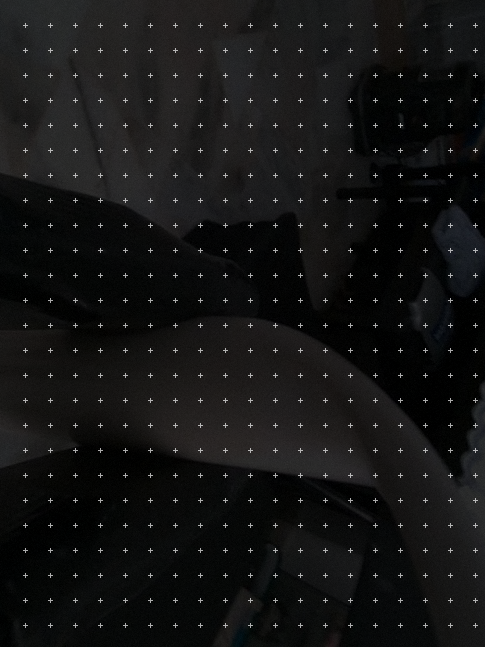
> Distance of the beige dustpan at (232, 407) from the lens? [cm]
6.2 cm
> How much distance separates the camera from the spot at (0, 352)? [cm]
9.0 cm
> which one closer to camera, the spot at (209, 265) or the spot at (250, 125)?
The spot at (209, 265)
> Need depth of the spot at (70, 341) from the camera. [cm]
8.0 cm
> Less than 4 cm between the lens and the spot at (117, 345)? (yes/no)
No
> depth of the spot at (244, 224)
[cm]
104.7 cm
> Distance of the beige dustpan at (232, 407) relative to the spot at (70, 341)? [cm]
3.4 cm
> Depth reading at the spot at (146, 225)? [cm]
6.7 cm
